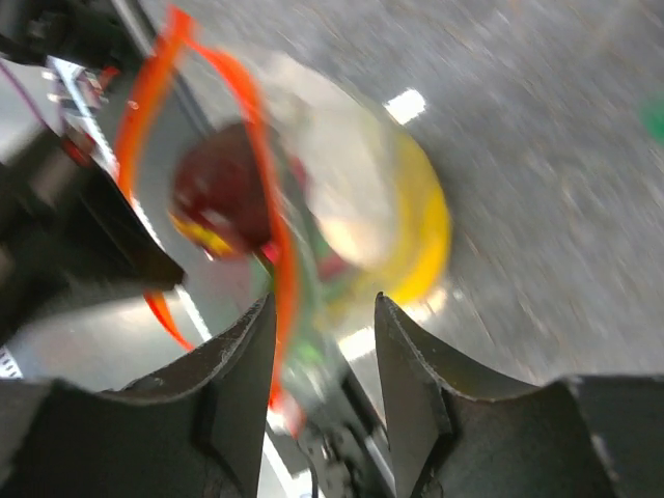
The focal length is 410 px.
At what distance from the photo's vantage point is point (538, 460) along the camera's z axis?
41 mm

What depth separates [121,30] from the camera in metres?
0.463

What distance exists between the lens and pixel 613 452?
0.031 m

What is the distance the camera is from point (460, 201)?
0.362m

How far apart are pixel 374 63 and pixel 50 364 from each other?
1.951ft

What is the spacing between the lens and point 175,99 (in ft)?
1.489

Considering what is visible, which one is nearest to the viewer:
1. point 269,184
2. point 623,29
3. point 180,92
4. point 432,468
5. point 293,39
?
point 432,468

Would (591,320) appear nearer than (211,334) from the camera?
Yes

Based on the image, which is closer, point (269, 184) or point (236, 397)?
point (236, 397)

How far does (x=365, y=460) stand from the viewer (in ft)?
1.376

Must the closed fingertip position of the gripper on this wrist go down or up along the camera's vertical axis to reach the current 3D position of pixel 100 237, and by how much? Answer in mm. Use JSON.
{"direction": "up", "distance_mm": 27}

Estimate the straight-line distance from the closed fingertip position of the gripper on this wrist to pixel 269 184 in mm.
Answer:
95

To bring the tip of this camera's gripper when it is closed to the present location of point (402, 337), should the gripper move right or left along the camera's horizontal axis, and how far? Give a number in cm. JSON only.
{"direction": "right", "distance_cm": 2.0}

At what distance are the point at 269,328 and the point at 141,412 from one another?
8.4 centimetres

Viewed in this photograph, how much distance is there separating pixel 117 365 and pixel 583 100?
0.594 metres

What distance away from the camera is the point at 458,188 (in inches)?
14.21

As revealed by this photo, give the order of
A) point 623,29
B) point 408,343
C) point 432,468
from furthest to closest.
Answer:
point 623,29, point 408,343, point 432,468

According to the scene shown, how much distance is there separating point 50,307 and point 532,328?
0.350m

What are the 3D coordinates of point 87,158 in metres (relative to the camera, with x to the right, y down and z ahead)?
(-0.102, -0.039, 0.169)

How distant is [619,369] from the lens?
333 mm

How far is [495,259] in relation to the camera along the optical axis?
1.171 ft

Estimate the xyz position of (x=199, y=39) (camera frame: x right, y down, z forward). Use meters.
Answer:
(-0.142, -0.228, 0.437)

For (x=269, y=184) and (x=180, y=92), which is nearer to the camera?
(x=269, y=184)

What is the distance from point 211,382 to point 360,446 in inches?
15.47

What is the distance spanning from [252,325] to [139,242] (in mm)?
121

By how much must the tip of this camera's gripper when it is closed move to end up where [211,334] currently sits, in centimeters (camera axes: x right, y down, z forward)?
(-13.7, 7.8, 32.3)

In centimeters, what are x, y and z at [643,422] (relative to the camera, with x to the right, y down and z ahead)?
(2.5, 1.4, 3.2)
